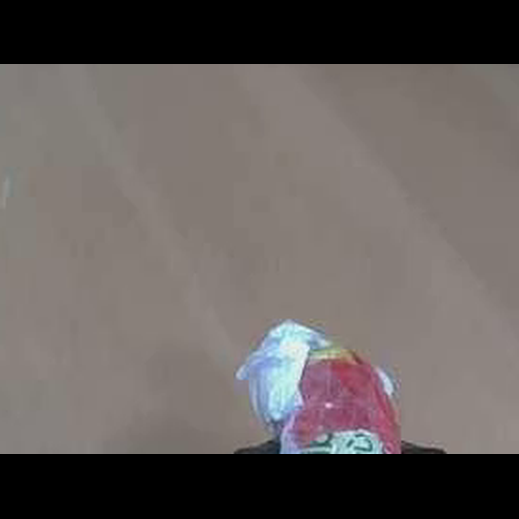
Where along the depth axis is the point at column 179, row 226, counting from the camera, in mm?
350
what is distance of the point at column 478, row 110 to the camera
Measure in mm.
488
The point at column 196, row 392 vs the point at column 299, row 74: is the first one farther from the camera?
nope
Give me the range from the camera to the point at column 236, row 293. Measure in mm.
330
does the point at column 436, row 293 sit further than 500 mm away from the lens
nope
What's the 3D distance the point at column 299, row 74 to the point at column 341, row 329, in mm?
197
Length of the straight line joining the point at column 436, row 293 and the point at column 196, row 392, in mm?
136
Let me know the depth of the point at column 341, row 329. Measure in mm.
330
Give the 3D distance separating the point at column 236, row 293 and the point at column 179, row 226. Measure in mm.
45
